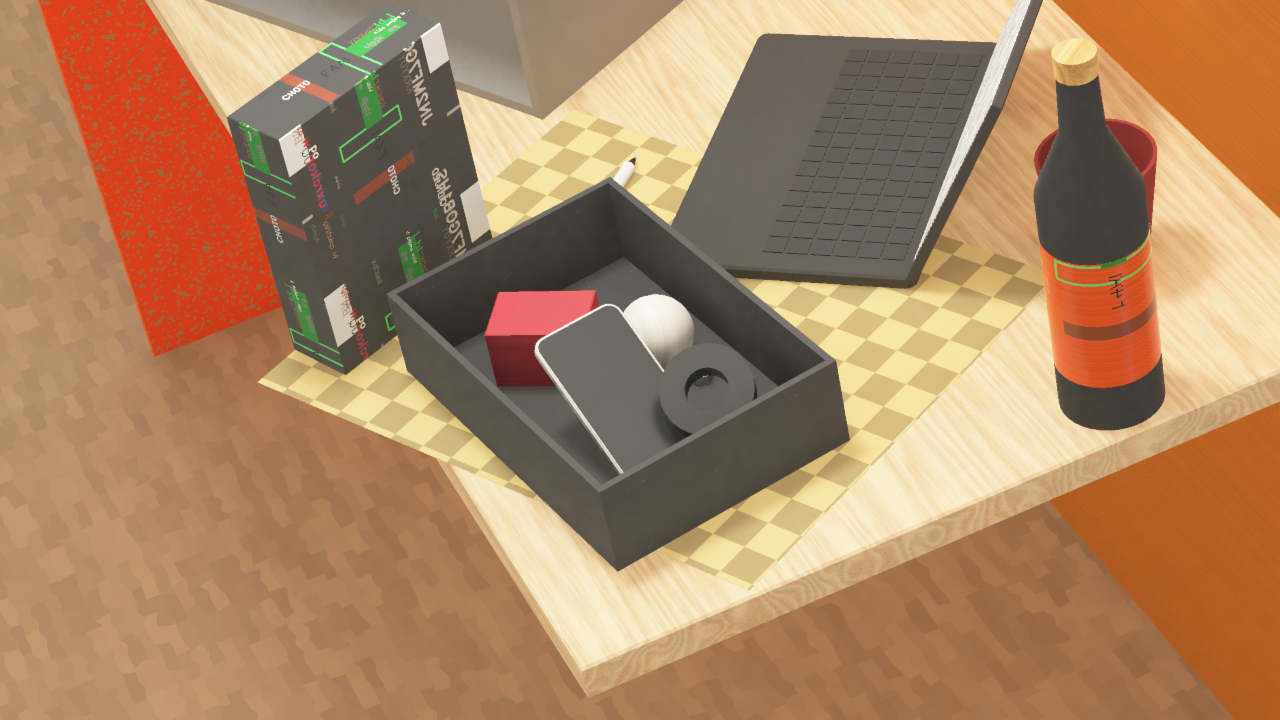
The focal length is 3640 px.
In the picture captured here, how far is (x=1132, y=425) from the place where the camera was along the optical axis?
8.404 ft

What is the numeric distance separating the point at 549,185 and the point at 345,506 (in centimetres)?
125.5

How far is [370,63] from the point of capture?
2669 mm

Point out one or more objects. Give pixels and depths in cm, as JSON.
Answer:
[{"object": "bottle", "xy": [1096, 259], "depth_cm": 246.5}]

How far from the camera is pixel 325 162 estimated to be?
2.656 metres

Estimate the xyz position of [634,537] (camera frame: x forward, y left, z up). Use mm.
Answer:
(2527, 4, -123)

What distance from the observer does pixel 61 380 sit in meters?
4.351

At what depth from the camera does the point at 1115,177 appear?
2441 mm

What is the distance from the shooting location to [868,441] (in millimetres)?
2596

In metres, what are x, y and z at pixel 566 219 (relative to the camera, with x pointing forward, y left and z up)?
(2.754, 0.056, 0.106)

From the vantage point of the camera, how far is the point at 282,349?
432.6cm

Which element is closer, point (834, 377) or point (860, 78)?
point (834, 377)

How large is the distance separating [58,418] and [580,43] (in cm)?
150.2

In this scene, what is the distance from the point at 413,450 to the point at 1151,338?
1.729 m

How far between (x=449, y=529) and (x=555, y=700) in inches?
12.35

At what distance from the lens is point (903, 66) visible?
2.919 metres

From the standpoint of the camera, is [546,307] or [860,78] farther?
[860,78]

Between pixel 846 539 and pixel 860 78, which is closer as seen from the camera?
pixel 846 539
